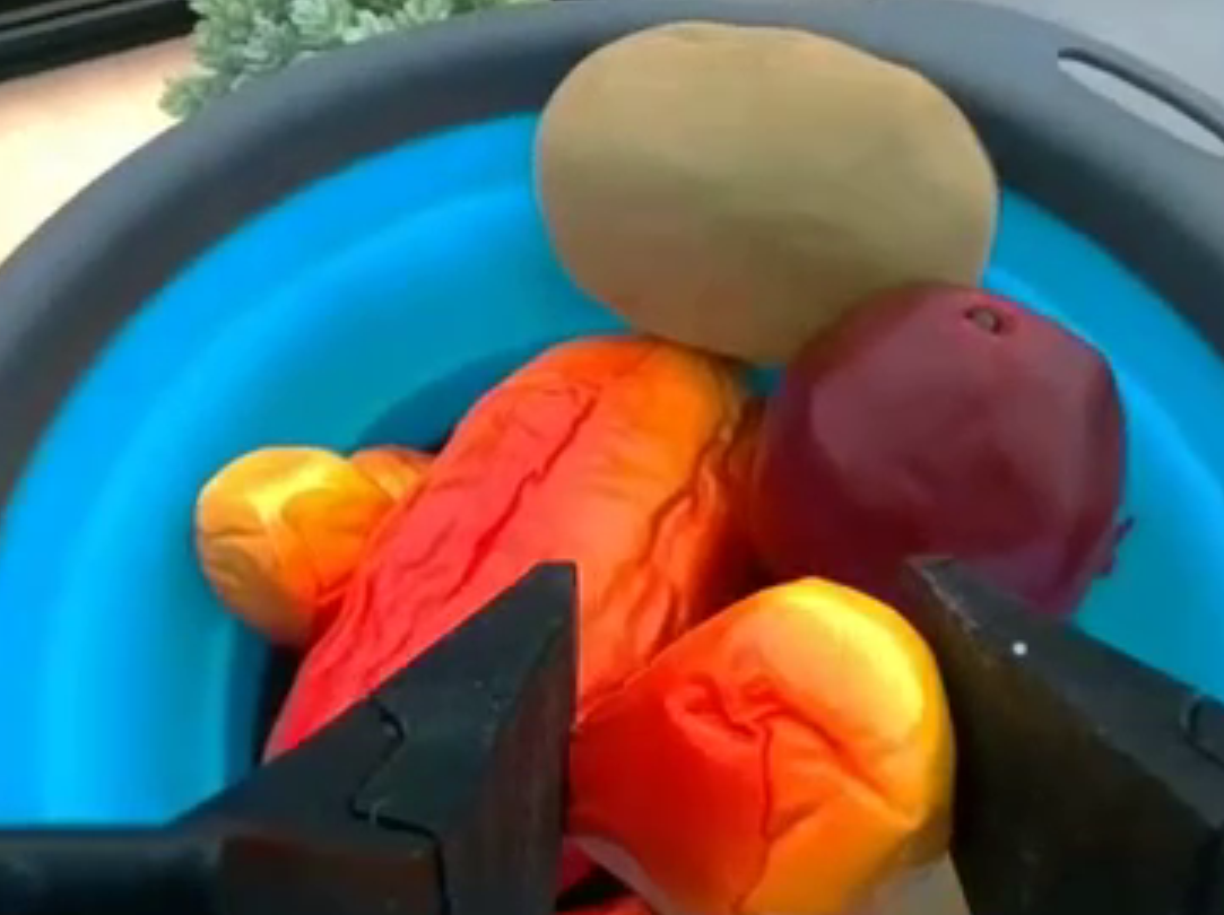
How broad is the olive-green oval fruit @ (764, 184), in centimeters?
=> about 6.8 cm
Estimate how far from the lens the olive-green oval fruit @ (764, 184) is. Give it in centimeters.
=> about 15.0 cm
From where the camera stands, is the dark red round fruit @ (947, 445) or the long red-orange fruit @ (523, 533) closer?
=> the dark red round fruit
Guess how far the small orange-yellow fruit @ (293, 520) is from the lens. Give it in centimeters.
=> about 16.0 cm
